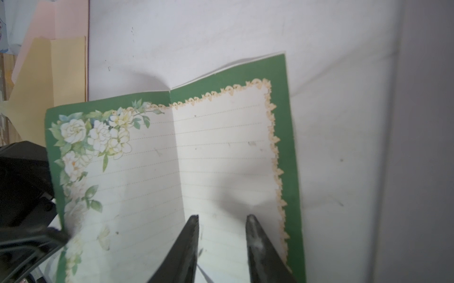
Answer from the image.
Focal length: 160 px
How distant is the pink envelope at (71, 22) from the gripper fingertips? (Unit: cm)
It's 28.6 centimeters.
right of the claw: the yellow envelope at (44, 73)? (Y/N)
N
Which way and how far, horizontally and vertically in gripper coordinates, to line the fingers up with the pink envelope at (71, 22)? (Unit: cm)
Move 19.3 centimeters to the left and 11.8 centimeters up.
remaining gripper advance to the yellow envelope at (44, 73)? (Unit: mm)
Still 180 millimeters.
